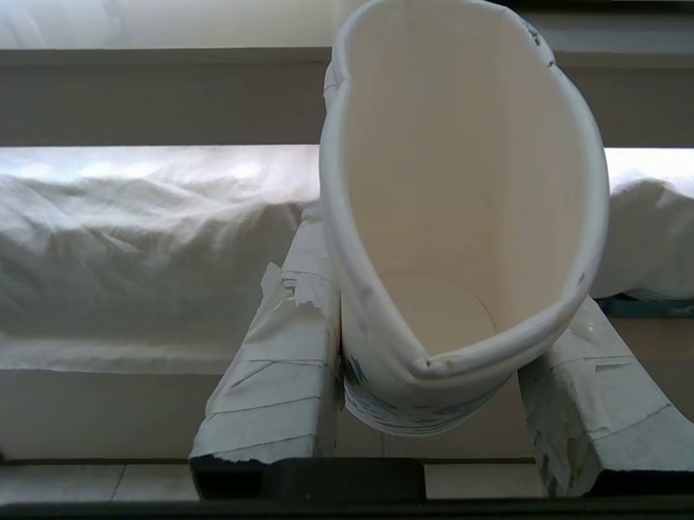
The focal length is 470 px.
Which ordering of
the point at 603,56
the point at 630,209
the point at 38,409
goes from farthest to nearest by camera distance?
the point at 38,409
the point at 630,209
the point at 603,56

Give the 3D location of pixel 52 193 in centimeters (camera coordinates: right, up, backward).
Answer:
(-49.7, 11.2, -83.6)

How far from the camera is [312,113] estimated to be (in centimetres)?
49.9

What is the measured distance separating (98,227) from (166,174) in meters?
0.138

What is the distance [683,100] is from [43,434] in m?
1.239

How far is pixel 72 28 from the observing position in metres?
0.508

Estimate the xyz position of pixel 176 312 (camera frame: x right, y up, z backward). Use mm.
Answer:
(-283, -88, -814)

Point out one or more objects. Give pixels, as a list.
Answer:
- squashed white paper cup [454, 216]

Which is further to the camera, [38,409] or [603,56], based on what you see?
[38,409]

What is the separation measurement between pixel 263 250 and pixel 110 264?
10.29 inches

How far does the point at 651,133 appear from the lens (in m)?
0.483

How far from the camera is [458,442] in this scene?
3.187ft

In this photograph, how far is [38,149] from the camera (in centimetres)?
88.2

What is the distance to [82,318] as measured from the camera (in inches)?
33.11

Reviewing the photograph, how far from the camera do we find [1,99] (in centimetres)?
51.0

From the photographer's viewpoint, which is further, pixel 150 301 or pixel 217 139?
pixel 150 301

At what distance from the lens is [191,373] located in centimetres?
81.7

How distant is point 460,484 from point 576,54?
0.906m
